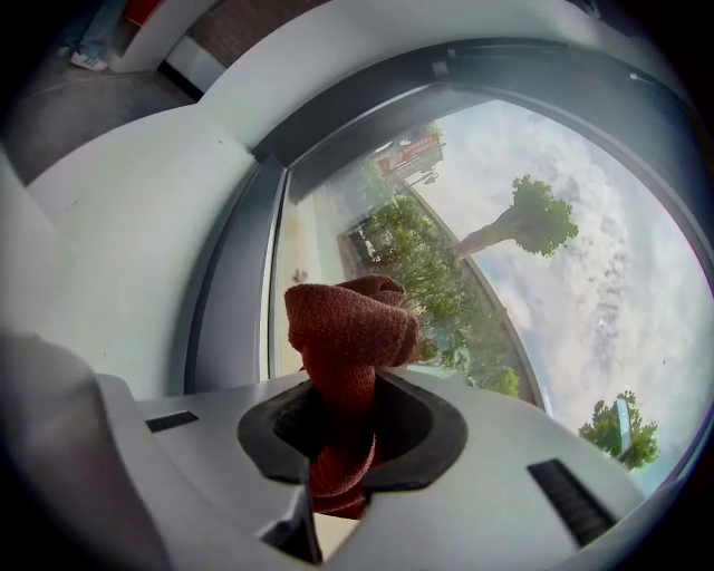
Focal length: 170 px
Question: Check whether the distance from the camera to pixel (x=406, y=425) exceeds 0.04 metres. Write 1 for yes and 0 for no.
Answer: 1

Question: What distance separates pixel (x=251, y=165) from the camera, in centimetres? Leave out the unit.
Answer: 40.6

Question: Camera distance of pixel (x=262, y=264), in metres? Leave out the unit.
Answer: 0.242

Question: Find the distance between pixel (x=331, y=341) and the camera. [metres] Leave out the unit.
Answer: 0.076

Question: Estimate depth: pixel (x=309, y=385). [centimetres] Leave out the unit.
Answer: 7.6

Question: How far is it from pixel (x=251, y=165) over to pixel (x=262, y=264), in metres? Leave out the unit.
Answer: 0.402

